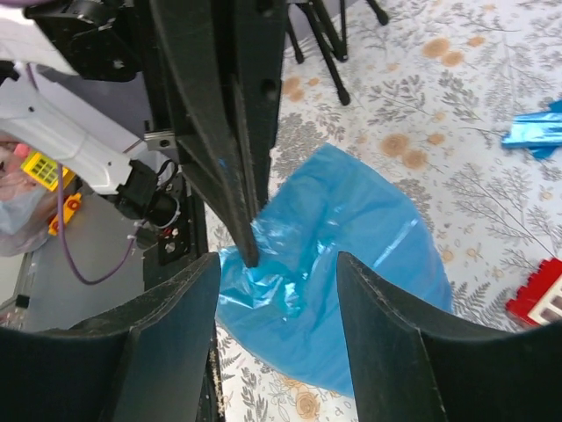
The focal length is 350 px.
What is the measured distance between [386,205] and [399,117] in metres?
0.374

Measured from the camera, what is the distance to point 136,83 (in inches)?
18.61

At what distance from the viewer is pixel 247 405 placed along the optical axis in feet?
1.388

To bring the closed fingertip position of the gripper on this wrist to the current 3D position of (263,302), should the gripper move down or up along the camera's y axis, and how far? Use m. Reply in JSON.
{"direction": "down", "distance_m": 0.024}

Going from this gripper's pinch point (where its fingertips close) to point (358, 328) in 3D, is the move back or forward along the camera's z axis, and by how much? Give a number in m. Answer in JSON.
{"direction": "back", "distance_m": 0.041}

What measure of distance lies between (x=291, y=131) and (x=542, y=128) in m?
0.359

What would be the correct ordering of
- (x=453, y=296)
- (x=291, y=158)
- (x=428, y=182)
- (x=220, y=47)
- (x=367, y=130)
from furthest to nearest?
(x=291, y=158) → (x=367, y=130) → (x=428, y=182) → (x=453, y=296) → (x=220, y=47)

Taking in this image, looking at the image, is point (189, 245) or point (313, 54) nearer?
point (189, 245)

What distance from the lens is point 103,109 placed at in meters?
0.517

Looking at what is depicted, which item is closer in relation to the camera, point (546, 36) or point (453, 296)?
point (453, 296)

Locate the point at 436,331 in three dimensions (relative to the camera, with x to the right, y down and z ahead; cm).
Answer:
(3.1, 2.4, 6.9)

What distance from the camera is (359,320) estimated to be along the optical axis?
0.350 feet

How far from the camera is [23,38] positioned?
258mm

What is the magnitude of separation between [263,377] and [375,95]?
0.445m

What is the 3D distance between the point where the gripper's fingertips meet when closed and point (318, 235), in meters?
0.031

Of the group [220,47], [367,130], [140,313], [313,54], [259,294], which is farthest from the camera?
[313,54]

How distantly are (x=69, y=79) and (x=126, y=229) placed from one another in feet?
1.118

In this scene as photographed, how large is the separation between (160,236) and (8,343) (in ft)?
2.127

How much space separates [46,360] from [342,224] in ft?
0.471

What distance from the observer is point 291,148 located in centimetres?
58.9

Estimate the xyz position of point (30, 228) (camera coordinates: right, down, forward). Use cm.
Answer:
(-60.3, 3.2, 81.9)

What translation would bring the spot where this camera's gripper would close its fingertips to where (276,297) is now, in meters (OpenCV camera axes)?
(-0.001, 0.021, 0.019)

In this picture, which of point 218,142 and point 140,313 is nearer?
point 140,313

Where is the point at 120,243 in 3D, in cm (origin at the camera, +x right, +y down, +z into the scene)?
(-33.5, 6.1, 71.7)

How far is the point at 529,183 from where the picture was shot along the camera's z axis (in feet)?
1.233

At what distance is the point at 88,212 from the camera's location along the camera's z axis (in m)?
0.849

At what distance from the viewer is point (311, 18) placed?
486mm
